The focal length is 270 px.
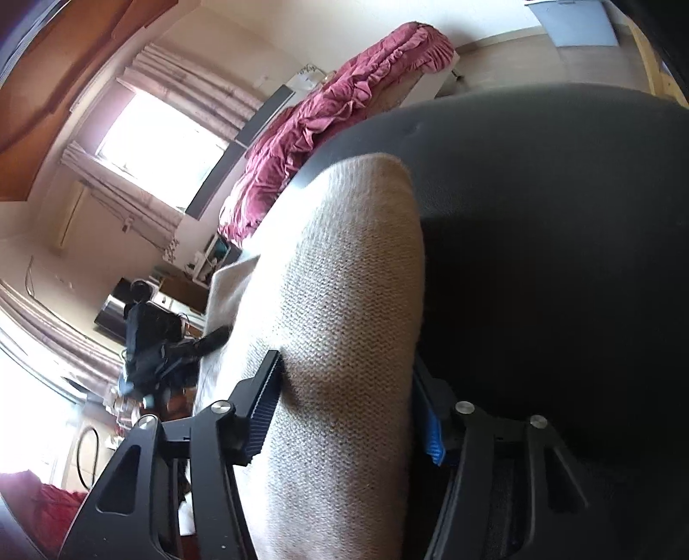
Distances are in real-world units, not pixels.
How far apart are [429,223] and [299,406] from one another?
138mm

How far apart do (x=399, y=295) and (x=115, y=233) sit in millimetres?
3164

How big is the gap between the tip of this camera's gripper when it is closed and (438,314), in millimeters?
56

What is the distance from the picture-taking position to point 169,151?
6.982 ft

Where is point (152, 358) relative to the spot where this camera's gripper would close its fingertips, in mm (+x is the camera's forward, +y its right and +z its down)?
(82, -189, 37)

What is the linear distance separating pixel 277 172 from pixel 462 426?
37.52 inches

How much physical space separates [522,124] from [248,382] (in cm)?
22.7

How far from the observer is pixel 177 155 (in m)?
2.189

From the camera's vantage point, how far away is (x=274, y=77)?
2.398m

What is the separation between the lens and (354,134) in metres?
0.377

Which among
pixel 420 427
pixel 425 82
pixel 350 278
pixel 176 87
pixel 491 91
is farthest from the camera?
pixel 176 87

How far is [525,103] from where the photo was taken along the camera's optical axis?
0.423 feet

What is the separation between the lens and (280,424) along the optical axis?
91mm

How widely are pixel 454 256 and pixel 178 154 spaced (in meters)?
3.057

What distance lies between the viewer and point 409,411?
8.9cm

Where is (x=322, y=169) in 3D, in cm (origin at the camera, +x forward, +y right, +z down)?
(40.8, -2.6, -19.3)

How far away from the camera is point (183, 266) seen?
2.426 meters

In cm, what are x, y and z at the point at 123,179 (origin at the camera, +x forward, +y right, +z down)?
(192.1, -227.6, -112.3)

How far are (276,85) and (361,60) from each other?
1914mm

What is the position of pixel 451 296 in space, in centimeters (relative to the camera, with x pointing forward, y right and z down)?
(13.1, 6.0, 0.5)

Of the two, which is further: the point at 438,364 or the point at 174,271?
the point at 174,271

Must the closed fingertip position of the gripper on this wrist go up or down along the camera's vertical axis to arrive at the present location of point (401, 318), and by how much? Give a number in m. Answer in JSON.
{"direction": "up", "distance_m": 0.024}

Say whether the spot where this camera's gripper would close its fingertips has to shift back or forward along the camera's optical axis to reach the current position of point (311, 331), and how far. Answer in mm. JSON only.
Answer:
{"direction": "back", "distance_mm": 26}

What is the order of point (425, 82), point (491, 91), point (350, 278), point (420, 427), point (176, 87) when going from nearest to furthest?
point (420, 427), point (350, 278), point (491, 91), point (425, 82), point (176, 87)

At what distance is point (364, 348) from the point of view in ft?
0.308

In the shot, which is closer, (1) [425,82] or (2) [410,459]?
(2) [410,459]

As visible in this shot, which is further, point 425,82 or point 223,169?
point 223,169
